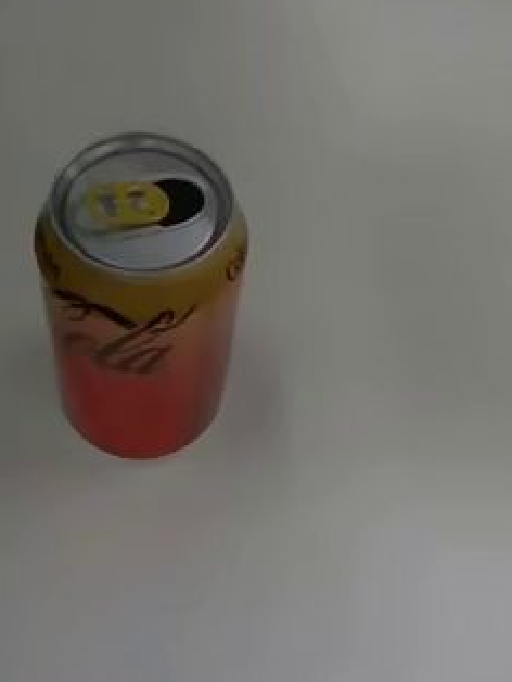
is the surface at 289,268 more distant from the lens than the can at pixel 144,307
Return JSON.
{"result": true}
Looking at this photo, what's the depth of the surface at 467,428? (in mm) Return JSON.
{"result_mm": 363}
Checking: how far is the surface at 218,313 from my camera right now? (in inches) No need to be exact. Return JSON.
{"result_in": 10}
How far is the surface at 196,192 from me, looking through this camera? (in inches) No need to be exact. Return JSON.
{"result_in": 10}
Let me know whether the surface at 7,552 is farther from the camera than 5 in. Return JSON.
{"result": true}
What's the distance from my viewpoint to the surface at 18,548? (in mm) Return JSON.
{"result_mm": 311}
